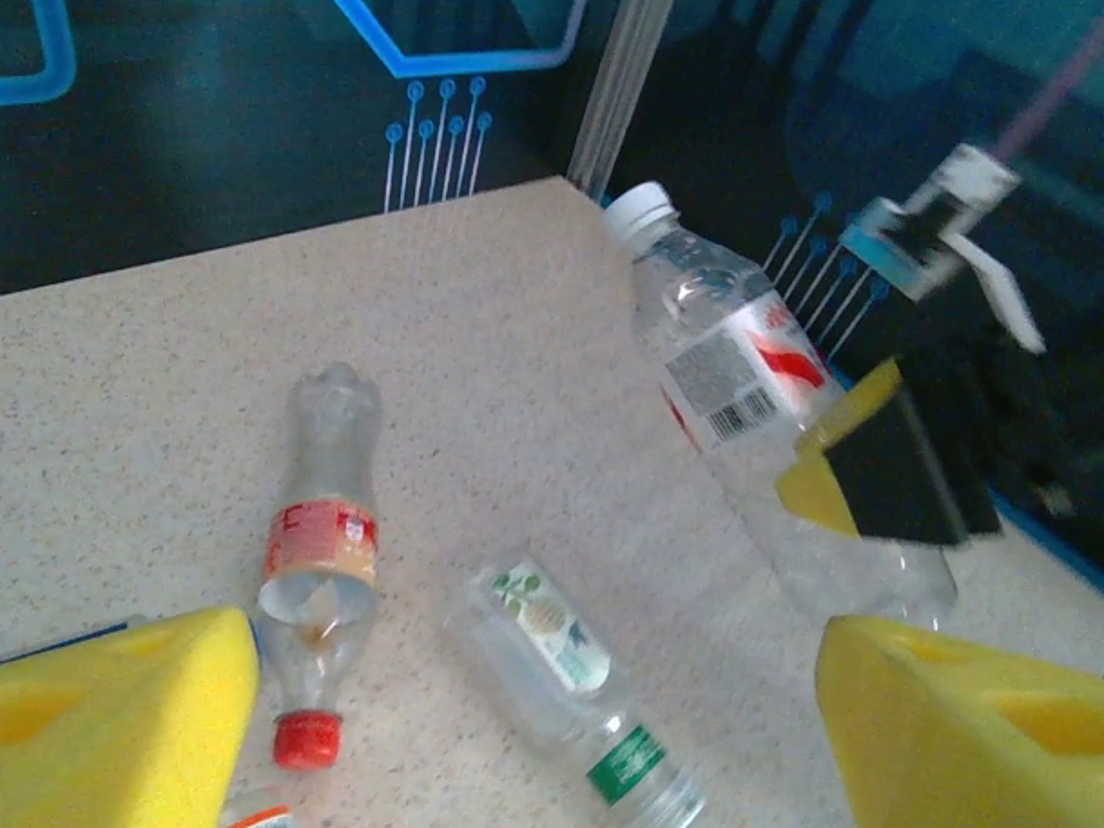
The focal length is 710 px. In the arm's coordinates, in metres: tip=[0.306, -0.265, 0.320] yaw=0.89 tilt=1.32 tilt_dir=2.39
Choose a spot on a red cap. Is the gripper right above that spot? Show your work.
Red cap: at (303, 736)
Where the gripper would land: below the picture
Error right in the picture ≈ -0.039 m
Error up in the picture ≈ 0.085 m
Picture right, in the arm's axes = (cos(yaw), sin(yaw)) = (cos(0.89), sin(0.89)) = (0.629, 0.777)
Picture up, in the arm's axes = (-sin(yaw), cos(yaw)) = (-0.777, 0.629)
Move = error right × picture right + error up × picture up = -0.039 × (0.629, 0.777) + 0.085 × (-0.777, 0.629) = (-0.091, 0.023) m
Target = tip + move = (0.306, -0.265) + (-0.091, 0.023) = (0.215, -0.242) m
Distance to move = √((-0.091)² + 0.023²) = 0.094 m
Lined up (within 0.02 m)? 0.094 ≥ 0.02, so no
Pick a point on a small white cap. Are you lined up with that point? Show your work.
Small white cap: at (646, 203)
Where the gripper would land: below the picture
Error right in the picture ≈ 0.063 m
Error up in the picture ≈ 0.249 m
Picture right, in the arm's axes = (cos(yaw), sin(yaw)) = (cos(0.89), sin(0.89)) = (0.629, 0.777)
Picture up, in the arm's axes = (-sin(yaw), cos(yaw)) = (-0.777, 0.629)
Move = error right × picture right + error up × picture up = 0.063 × (0.629, 0.777) + 0.249 × (-0.777, 0.629) = (-0.154, 0.206) m
Target = tip + move = (0.306, -0.265) + (-0.154, 0.206) = (0.152, -0.059) m
Distance to move = √((-0.154)² + 0.206²) = 0.257 m
Lined up (within 0.02 m)? 0.257 ≥ 0.02, so no
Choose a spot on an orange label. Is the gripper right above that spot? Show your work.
Orange label: at (319, 533)
Where the gripper would land: below the picture
Error right in the picture ≈ -0.055 m
Error up in the picture ≈ 0.181 m
Picture right, in the arm's axes = (cos(yaw), sin(yaw)) = (cos(0.89), sin(0.89)) = (0.629, 0.777)
Picture up, in the arm's axes = (-sin(yaw), cos(yaw)) = (-0.777, 0.629)
Move = error right × picture right + error up × picture up = -0.055 × (0.629, 0.777) + 0.181 × (-0.777, 0.629) = (-0.175, 0.071) m
Target = tip + move = (0.306, -0.265) + (-0.175, 0.071) = (0.131, -0.194) m
Distance to move = √((-0.175)² + 0.071²) = 0.189 m
Lined up (within 0.02 m)? 0.189 ≥ 0.02, so no
